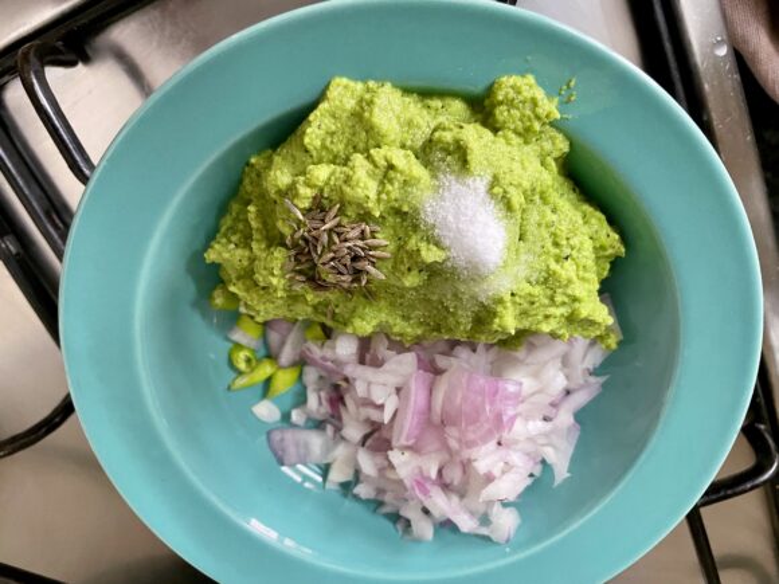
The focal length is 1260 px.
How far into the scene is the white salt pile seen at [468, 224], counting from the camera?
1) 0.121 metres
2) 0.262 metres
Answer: 2)
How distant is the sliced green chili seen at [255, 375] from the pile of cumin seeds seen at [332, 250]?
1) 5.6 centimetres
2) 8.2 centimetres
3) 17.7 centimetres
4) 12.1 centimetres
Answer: 1)
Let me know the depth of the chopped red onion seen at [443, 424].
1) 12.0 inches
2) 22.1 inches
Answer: 1)
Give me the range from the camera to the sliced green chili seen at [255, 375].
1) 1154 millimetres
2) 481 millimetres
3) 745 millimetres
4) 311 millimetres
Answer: 4)
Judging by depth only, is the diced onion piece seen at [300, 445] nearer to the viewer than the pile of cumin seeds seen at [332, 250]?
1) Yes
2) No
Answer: 2)
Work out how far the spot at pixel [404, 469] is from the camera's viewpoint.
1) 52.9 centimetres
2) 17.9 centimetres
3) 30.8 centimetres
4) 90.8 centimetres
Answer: 3)
